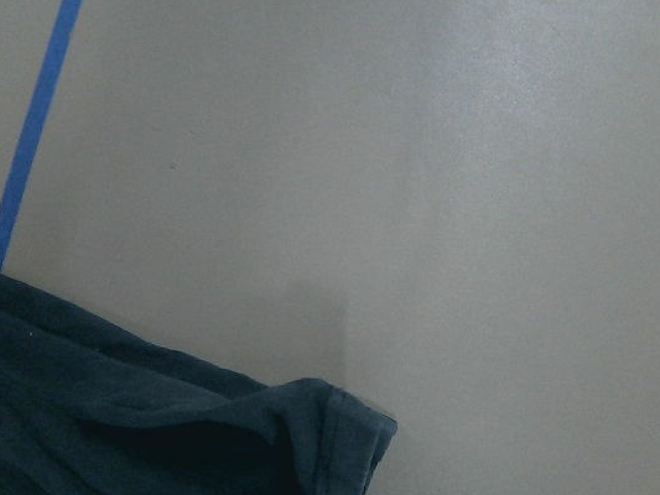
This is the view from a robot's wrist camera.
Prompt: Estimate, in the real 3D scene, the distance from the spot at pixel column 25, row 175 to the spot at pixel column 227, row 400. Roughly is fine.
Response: ~0.15 m.

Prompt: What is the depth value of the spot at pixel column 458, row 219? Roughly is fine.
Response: ~0.31 m.

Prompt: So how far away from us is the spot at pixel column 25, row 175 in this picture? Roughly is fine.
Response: ~0.30 m.

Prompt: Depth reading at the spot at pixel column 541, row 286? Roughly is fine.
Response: ~0.31 m.

